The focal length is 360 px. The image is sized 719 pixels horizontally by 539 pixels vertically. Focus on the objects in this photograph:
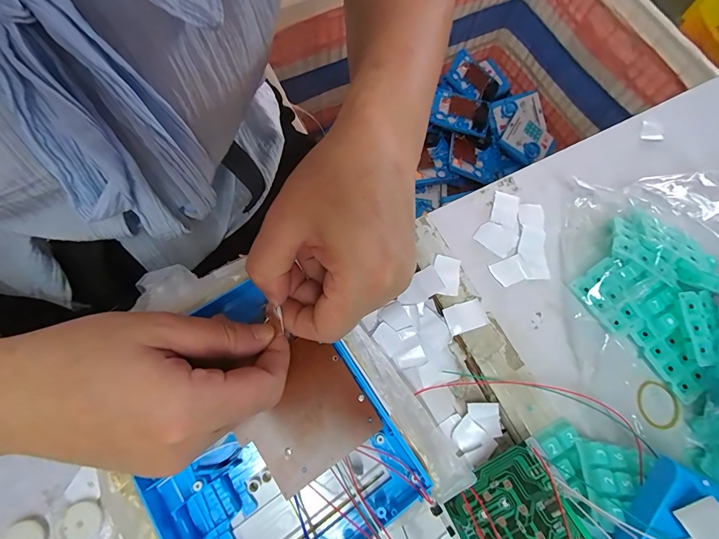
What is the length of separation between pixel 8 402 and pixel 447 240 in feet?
0.854

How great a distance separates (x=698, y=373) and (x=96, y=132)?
401 millimetres

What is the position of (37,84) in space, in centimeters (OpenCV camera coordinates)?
(-12.8, -7.4, 14.4)

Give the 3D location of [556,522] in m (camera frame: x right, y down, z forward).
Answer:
(0.113, 0.146, 0.208)

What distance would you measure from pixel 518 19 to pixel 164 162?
119.0 cm

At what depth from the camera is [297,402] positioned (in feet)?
0.719

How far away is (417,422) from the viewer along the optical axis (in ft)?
0.747

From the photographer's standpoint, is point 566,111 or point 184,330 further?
point 566,111

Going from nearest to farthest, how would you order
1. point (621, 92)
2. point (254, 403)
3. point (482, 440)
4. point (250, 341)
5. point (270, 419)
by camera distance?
point (254, 403) < point (250, 341) < point (270, 419) < point (482, 440) < point (621, 92)

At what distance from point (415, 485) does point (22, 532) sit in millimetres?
237

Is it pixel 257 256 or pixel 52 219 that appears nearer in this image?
pixel 257 256

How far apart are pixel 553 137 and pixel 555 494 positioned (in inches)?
45.00

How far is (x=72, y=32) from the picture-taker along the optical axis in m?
0.141

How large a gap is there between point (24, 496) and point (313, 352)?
0.202 metres

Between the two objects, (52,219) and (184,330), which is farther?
(52,219)

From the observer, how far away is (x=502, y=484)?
0.227 meters

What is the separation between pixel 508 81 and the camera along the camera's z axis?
114.0 centimetres

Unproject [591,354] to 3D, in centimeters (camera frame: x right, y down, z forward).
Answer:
(17.1, 6.3, 26.6)

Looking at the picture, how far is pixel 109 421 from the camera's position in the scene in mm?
140

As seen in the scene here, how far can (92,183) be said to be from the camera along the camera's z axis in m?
0.196

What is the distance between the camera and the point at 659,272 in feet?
0.864

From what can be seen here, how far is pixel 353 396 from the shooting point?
221mm

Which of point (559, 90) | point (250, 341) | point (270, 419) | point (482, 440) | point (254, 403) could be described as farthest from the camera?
point (559, 90)
